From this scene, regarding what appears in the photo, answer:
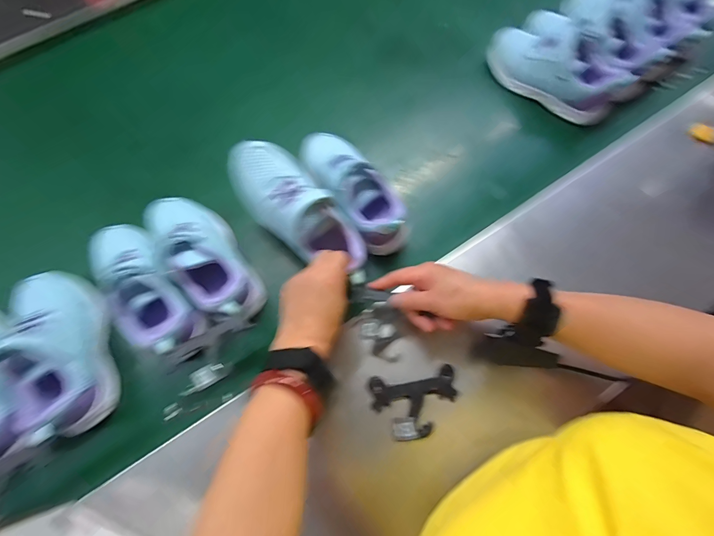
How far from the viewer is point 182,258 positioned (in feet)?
1.296

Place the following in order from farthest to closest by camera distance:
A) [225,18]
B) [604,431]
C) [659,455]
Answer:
[225,18], [604,431], [659,455]

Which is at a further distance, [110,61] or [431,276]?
[110,61]

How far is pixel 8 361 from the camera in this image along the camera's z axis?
371 mm

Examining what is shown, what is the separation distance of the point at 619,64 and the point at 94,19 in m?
1.073

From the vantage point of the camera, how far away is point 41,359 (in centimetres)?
36.5

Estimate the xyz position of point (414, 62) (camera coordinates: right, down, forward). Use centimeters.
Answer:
(11.4, -40.7, 63.8)

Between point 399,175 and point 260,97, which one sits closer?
point 399,175

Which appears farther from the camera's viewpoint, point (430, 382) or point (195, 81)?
point (195, 81)

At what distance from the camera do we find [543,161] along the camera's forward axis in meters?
0.576

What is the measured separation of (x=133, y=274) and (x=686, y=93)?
92.7 centimetres

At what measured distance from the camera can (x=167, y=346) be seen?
365 millimetres

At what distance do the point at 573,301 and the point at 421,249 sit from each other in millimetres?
223

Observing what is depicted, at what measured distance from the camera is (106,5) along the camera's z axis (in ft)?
2.362

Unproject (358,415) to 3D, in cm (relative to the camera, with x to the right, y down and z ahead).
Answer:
(0.3, 21.1, 46.0)

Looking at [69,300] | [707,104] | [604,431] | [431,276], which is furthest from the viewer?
[707,104]

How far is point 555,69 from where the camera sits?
0.501 m

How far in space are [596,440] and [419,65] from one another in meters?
0.666

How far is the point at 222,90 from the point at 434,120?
1.840 ft

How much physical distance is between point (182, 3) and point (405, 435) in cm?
99.1

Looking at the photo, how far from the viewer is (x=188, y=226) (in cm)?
43.0

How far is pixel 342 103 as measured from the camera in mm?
770

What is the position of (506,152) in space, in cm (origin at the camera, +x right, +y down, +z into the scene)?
(28.3, -21.8, 60.6)
